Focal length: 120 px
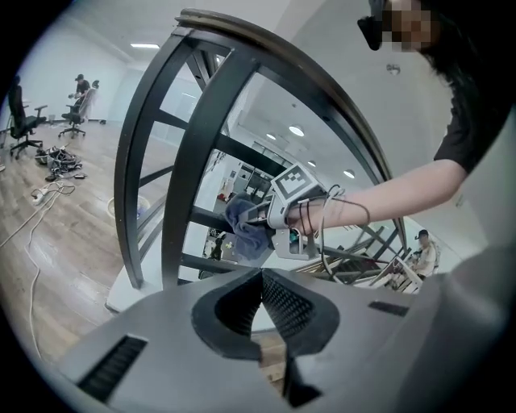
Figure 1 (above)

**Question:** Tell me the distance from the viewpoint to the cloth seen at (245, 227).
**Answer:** 23.9cm.

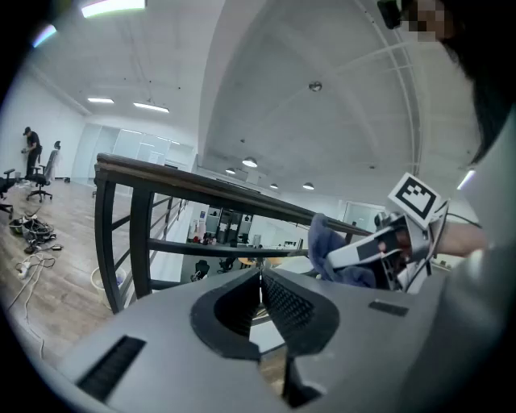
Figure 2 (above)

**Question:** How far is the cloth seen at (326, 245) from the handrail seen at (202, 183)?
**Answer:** 36.9cm.

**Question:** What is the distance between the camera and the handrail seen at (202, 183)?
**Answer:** 36.4cm.

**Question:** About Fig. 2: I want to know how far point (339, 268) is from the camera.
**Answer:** 14.1cm.

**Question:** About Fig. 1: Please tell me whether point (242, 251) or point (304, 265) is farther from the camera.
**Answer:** Point (304, 265).

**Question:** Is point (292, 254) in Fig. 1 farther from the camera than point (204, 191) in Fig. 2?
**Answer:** No.

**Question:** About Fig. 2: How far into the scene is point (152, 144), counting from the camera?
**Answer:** 352.4cm.

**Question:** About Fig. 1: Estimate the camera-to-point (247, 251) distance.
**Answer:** 26.3cm.

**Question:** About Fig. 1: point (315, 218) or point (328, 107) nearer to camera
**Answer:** Point (315, 218).

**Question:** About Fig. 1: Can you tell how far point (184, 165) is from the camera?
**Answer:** 19.6cm.

